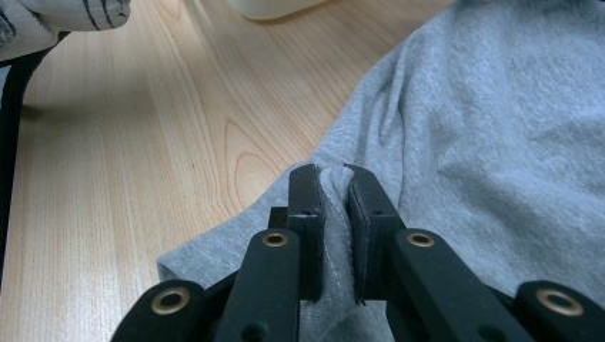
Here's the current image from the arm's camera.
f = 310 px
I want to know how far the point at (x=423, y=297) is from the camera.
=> About 5.6 cm from the camera.
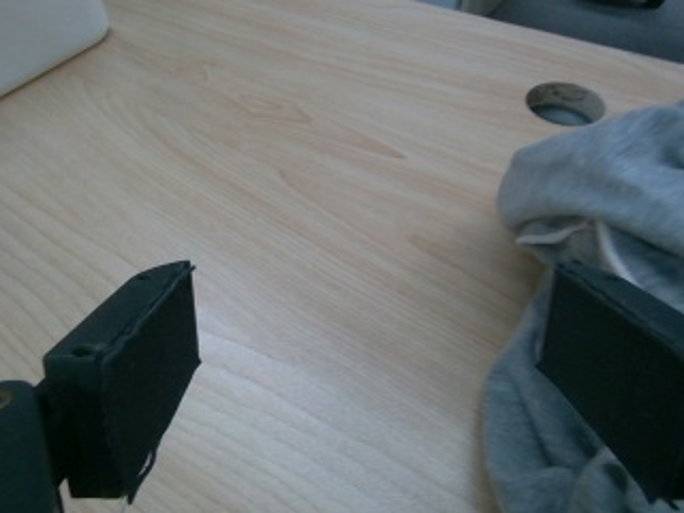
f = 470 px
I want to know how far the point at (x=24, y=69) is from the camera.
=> About 34.7 cm from the camera.
